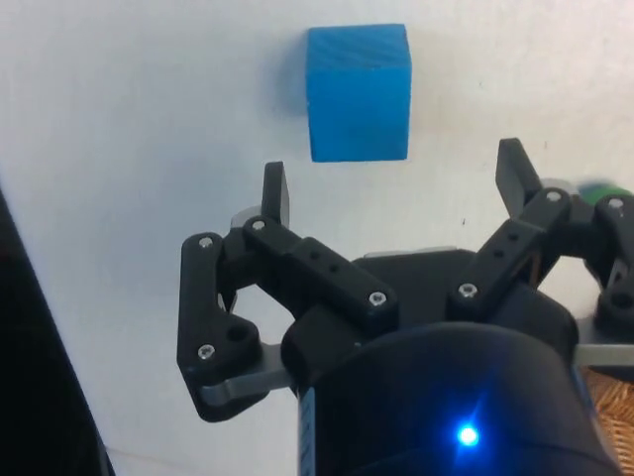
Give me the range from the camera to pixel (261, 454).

approximately 59.1 cm

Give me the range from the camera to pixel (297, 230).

approximately 39.9 cm

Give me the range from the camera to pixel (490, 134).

approximately 34.9 cm

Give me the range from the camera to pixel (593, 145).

approximately 35.3 cm

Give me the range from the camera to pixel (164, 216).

approximately 39.5 cm

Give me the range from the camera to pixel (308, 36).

approximately 31.2 cm

